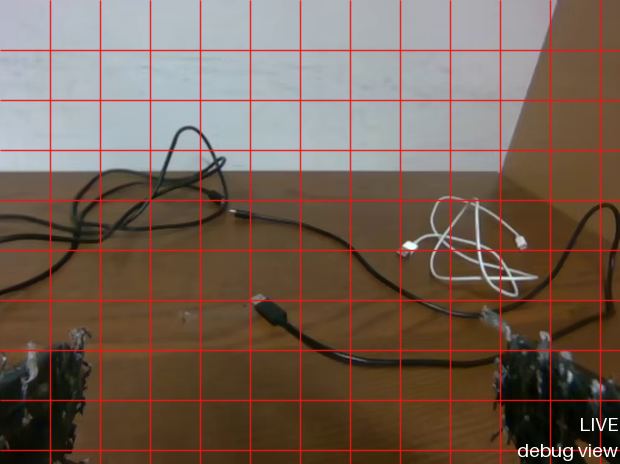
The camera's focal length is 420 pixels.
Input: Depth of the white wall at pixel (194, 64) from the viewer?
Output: around 52.9 cm
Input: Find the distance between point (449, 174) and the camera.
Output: around 71.2 cm
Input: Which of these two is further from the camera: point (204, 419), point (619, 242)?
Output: point (619, 242)
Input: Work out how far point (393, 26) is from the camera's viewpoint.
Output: around 57.3 cm
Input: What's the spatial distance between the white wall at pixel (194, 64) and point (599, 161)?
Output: around 54.8 cm
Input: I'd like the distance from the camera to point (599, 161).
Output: around 58.0 cm
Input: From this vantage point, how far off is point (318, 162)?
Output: around 65.0 cm
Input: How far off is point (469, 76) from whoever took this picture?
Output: around 64.2 cm
